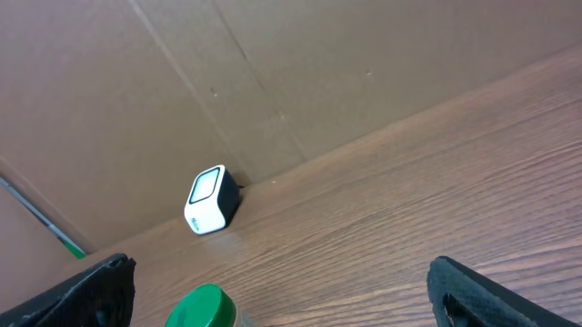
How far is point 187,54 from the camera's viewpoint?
58.6 cm

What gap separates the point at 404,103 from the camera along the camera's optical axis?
574mm

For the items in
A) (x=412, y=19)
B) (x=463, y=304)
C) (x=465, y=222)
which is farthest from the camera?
(x=412, y=19)

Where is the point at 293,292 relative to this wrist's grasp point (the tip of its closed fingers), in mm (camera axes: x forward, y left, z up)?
(257, -6, -122)

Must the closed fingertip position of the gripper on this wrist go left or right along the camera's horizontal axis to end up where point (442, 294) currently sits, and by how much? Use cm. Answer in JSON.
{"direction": "right", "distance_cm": 4.7}

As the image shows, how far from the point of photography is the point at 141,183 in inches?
30.49

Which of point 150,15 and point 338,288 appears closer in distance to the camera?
point 338,288

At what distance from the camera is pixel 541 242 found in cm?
25.4

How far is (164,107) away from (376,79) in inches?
17.90

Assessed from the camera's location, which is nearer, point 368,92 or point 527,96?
point 527,96

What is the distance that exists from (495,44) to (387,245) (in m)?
0.42

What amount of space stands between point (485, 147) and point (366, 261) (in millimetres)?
229

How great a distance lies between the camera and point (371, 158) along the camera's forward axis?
20.64 inches

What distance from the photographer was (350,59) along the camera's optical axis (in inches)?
21.65

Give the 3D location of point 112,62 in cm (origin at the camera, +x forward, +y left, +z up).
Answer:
(61.8, 37.2, 21.2)

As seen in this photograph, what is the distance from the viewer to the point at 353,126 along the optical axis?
0.61 meters

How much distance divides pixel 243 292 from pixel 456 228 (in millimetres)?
276

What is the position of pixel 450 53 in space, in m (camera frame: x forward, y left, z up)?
(0.522, -0.289, 0.195)

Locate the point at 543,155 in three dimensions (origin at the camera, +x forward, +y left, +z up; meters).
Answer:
(0.333, -0.291, 0.008)

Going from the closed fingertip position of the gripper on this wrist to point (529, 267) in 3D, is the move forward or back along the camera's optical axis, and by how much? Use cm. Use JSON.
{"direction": "forward", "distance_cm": 14.8}

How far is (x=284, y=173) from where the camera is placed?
66.6cm

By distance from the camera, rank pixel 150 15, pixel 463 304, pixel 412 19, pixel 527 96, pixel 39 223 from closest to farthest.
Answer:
1. pixel 463 304
2. pixel 527 96
3. pixel 412 19
4. pixel 150 15
5. pixel 39 223

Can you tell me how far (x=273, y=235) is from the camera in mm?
479

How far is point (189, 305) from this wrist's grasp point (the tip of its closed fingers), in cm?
24.3

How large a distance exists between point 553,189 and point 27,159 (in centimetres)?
110.2

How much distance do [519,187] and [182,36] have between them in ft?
1.93
